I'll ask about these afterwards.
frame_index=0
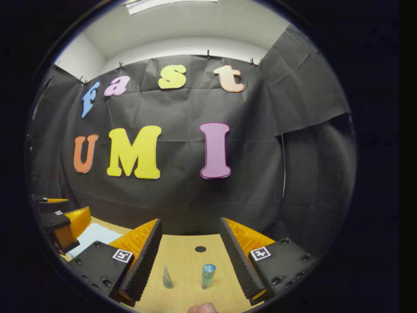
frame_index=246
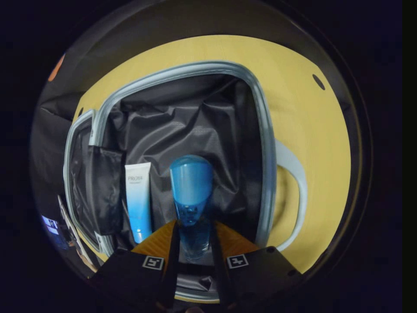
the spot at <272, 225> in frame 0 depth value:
81.3 centimetres.
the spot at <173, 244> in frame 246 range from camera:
8.4 centimetres.
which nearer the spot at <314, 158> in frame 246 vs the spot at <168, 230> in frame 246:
The spot at <168, 230> in frame 246.
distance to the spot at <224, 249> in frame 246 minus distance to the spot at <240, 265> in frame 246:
2.6 centimetres.
